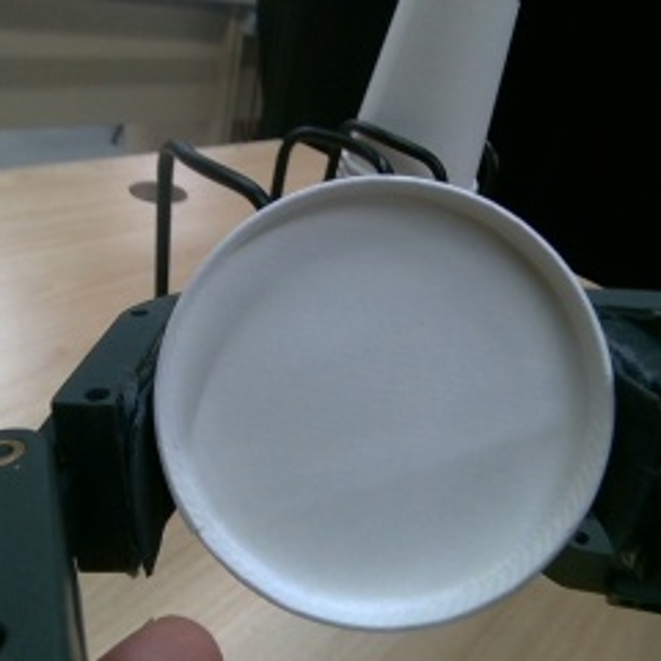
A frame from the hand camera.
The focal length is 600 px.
lens-to-white paper cup at pixel x=381, y=395 distance: 8.3 cm
required jaw opening for the white paper cup at pixel x=381, y=395: 6.0 cm
